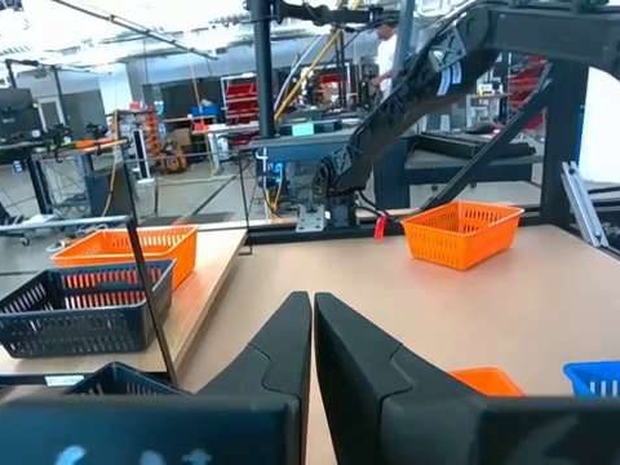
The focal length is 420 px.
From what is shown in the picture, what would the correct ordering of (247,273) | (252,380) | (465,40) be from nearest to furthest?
(252,380) → (465,40) → (247,273)

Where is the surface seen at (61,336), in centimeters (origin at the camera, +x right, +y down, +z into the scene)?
(-23.5, 9.8, 37.2)

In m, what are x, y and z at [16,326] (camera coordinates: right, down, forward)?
(-0.278, 0.089, 0.369)

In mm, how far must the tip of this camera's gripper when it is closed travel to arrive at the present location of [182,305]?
393

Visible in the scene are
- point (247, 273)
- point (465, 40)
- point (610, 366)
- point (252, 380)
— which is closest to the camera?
point (252, 380)

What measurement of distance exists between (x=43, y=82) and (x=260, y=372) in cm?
434.1

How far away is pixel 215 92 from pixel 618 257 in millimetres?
3574

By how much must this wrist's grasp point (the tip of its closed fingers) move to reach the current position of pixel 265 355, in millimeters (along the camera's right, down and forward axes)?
(-8, 0, -40)

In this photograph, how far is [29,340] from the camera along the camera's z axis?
1.229 feet

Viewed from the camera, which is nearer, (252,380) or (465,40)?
(252,380)

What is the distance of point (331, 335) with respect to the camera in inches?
3.25

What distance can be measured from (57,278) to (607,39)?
0.576 meters

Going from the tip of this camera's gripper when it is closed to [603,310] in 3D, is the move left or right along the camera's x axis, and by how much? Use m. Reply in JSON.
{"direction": "right", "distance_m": 0.316}

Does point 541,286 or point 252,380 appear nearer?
point 252,380

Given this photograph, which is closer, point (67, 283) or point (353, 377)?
point (353, 377)

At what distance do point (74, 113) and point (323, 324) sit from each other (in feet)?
13.757

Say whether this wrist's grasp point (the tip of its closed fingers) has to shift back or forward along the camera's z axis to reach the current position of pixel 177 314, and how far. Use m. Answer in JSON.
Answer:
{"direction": "forward", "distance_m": 0.337}

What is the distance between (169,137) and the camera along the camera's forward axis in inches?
143.58

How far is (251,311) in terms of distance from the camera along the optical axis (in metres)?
0.531

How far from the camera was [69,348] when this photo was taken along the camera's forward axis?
1.237ft

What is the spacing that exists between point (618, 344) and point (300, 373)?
0.468m

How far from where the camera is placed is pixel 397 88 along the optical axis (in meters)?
0.508

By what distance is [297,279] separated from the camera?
2.021ft

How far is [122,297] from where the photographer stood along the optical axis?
0.486 metres

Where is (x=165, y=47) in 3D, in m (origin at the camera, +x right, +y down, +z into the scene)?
(-1.250, -1.603, 3.518)

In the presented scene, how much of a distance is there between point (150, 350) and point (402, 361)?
0.356 metres

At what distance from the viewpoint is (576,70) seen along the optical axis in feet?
2.322
